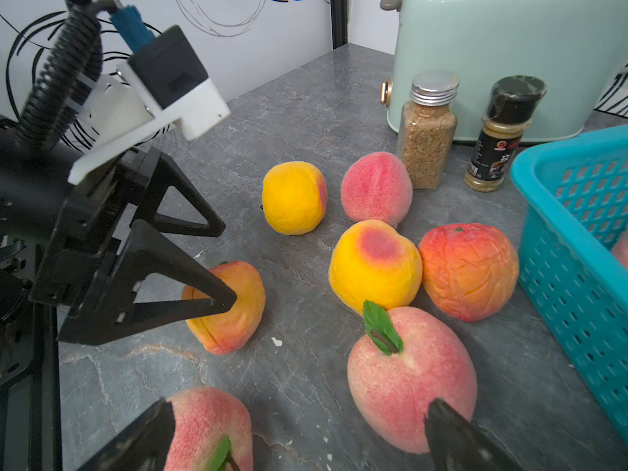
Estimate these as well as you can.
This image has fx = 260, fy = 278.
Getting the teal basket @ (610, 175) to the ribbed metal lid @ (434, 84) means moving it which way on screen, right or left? left
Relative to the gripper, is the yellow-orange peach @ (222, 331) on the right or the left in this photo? left
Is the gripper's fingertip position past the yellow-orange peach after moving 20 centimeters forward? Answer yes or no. yes
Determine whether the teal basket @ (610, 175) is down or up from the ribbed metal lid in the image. down
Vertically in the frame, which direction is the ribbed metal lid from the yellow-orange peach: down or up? up
